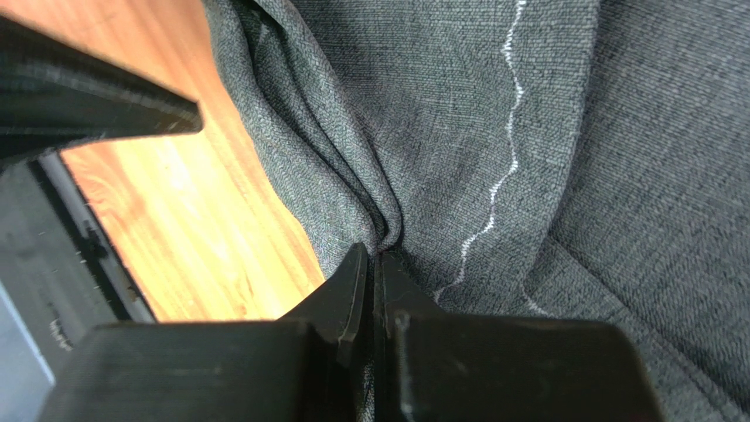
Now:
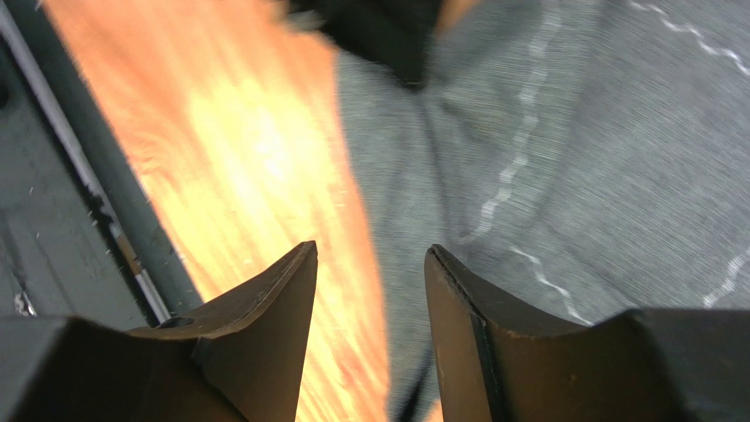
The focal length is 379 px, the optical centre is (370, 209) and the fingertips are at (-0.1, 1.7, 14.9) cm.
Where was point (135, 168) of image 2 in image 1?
[94, 210]
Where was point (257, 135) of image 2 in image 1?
[169, 170]
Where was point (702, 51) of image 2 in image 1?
out of view
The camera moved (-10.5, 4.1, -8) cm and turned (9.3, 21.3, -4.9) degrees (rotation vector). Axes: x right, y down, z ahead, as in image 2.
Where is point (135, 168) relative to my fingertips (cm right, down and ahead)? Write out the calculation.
Match in image 1: (94, 210)
Lens distortion: small
Corrected for the turn = (94, 210) rotated by (-9.3, -21.3, 4.9) degrees = (-229, 245)
Parallax in x = -229 - 135 = -364 px
Pixels from centre = -229 - 370 = -599 px
Depth = (focal length × move right - pixels from centre × move ahead) / parallax = (379 × (-10.5) - (-599) × (-8)) / (-364) = (-3979.5 - 4792) / (-364) = -8771.5 / (-364) = 24.1 cm
Right of the camera ≈ -15.1 cm
Down from the camera ≈ -2.7 cm
Offset = (right, down, depth) - fingertips = (-15.1, -2.7, 24.1) - (-0.1, 1.7, 14.9) = (-15.0, -4.4, 9.2) cm
Would the fingertips close on that exact spot? no
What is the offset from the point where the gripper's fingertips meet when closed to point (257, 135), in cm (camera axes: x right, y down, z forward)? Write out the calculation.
Match in image 1: (169, 170)
Lens distortion: small
Corrected for the turn = (169, 170) rotated by (-9.3, -21.3, 4.9) degrees = (-63, 199)
Parallax in x = -63 - 257 = -320 px
Pixels from centre = -63 - 370 = -433 px
Depth = (focal length × move right - pixels from centre × move ahead) / parallax = (379 × (-10.5) - (-433) × (-8)) / (-320) = (-3979.5 - 3464) / (-320) = -7443.5 / (-320) = 23.3 cm
Right of the camera = (x - centre x) × depth / focal length = (257 - 370) × 23.3 / 379 = -6.9 cm
Down from the camera = (y - centre y) × depth / focal length = (135 - 209) × 23.3 / 379 = -4.5 cm
Offset = (right, down, depth) - fingertips = (-6.9, -4.5, 23.3) - (-0.1, 1.7, 14.9) = (-6.8, -6.2, 8.4) cm
Would the fingertips close on that exact spot? no
